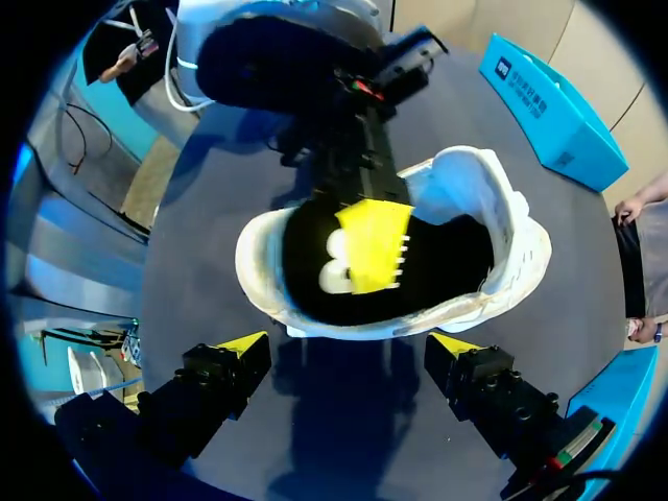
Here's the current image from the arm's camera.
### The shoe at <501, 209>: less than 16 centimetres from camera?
yes

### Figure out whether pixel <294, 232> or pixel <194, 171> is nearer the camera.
pixel <294, 232>

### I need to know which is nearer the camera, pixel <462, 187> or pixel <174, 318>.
pixel <462, 187>

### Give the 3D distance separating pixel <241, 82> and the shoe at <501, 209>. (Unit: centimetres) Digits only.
13.5

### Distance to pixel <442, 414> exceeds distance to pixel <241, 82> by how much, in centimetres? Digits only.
9.0

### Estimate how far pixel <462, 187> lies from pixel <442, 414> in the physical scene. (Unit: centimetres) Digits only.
21.4

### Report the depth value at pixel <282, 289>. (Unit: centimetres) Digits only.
11.0

